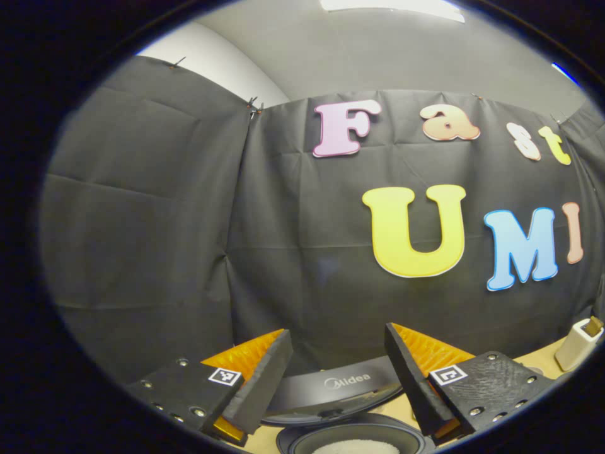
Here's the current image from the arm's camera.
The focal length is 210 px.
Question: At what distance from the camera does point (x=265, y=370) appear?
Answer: The camera is 9 cm from point (x=265, y=370).

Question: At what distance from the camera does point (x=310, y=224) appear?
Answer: The camera is 68 cm from point (x=310, y=224).

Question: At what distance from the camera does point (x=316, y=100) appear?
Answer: The camera is 88 cm from point (x=316, y=100).

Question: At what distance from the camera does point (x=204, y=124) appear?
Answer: The camera is 74 cm from point (x=204, y=124).

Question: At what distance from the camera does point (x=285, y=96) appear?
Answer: The camera is 254 cm from point (x=285, y=96).

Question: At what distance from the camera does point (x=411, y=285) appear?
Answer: The camera is 51 cm from point (x=411, y=285).

